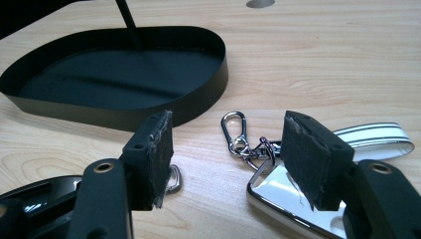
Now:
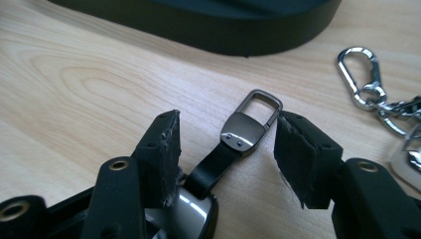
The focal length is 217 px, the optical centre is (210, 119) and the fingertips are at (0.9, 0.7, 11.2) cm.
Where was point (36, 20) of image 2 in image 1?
[13, 128]
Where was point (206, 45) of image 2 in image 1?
[130, 127]
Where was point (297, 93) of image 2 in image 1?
[191, 152]
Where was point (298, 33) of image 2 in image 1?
[196, 107]
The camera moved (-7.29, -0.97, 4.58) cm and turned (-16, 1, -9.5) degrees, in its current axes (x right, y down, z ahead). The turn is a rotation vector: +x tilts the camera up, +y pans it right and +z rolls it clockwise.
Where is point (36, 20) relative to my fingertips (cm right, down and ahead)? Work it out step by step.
Same point in image 1: (13, 128)
Lens distortion: small
With the camera's turn undone = (13, 128) rotated by (16, -1, 9.5) degrees = (2, 30)
Shift in x = 2 - 36 = -34 px
Pixels from centre = 2 - 210 = -208 px
Depth = (focal length × move right - pixels from centre × move ahead) / shift = (217 × (-7.29) - (-208) × 4.58) / (-34) = (-1581.93 - (-952.64)) / (-34) = -629.29 / (-34) = 18.5 cm
Right of the camera ≈ -15.0 cm
Down from the camera ≈ -8.5 cm
Offset = (right, down, depth) - fingertips = (-15.0, -8.5, 18.5) - (0.9, 0.7, 11.2) = (-15.9, -9.2, 7.3) cm
Between the fingers? no
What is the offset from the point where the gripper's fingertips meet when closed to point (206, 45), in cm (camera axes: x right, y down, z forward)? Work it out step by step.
Same point in image 1: (130, 127)
Lens distortion: small
With the camera's turn undone = (130, 127) rotated by (16, -1, 9.5) degrees = (127, 51)
Shift in x = 127 - 206 = -79 px
Pixels from centre = 127 - 210 = -83 px
Depth = (focal length × move right - pixels from centre × move ahead) / shift = (217 × (-7.29) - (-83) × 4.58) / (-79) = (-1581.93 - (-380.14)) / (-79) = -1201.79 / (-79) = 15.2 cm
Right of the camera = (x - centre x) × depth / focal length = (206 - 210) × 15.2 / 217 = -0.3 cm
Down from the camera = (y - centre y) × depth / focal length = (45 - 119) × 15.2 / 217 = -5.2 cm
Offset = (right, down, depth) - fingertips = (-0.3, -5.2, 15.2) - (0.9, 0.7, 11.2) = (-1.2, -5.9, 4.0) cm
Between the fingers? no
